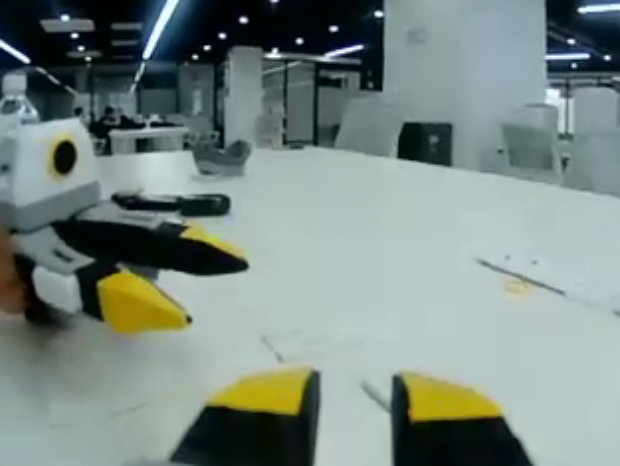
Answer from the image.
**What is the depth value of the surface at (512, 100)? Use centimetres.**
The surface at (512, 100) sits about 285.8 cm away.

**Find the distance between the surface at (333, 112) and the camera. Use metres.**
Maybe 5.153 m.

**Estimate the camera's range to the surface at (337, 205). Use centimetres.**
Depth: 69.9 cm.

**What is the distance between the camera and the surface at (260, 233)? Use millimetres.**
549 mm from the camera.

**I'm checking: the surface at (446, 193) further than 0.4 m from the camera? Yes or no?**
yes

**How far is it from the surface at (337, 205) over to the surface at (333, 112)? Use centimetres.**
Roughly 470.2 cm in a straight line.

